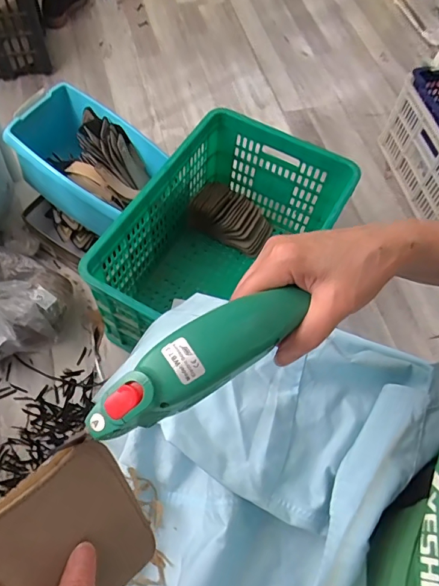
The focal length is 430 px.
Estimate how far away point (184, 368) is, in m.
0.24
